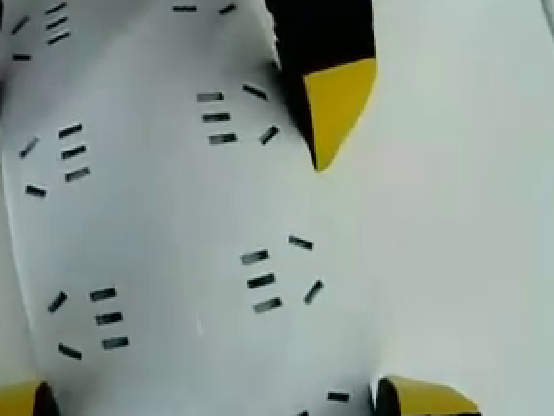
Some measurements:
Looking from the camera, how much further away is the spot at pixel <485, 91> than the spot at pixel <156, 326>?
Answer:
7.1 cm
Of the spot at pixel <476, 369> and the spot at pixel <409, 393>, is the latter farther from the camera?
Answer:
no
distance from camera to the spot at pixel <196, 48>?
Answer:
11.1 cm
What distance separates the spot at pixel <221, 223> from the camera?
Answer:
10.2 cm
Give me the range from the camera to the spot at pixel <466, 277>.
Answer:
14.6 cm
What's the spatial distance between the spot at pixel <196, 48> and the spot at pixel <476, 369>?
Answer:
15.6 cm
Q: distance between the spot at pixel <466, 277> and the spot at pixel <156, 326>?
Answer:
11.7 cm
